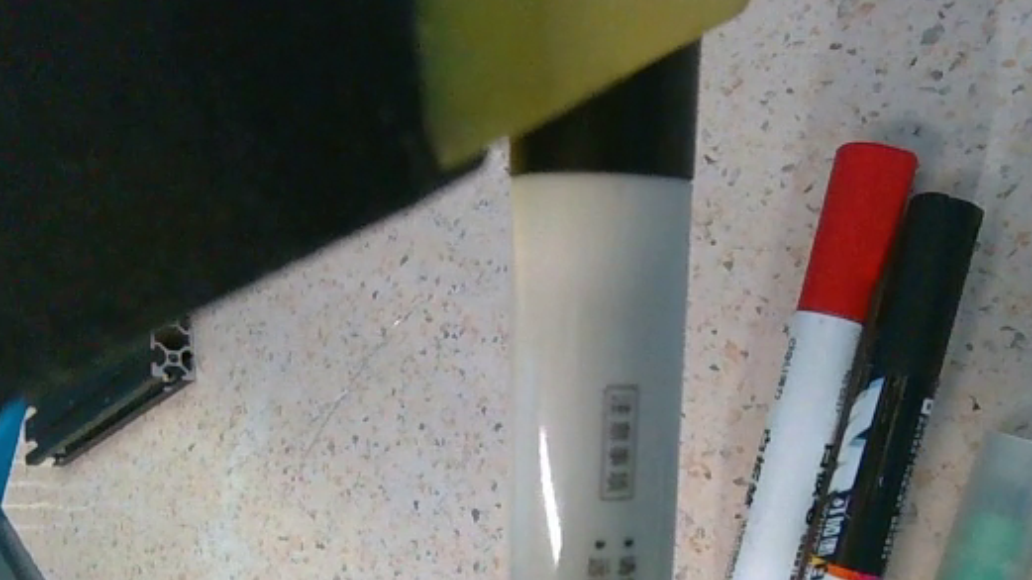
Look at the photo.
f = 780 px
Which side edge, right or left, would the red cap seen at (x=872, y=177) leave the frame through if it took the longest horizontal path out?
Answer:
Left
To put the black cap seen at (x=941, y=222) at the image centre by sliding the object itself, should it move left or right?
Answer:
Left
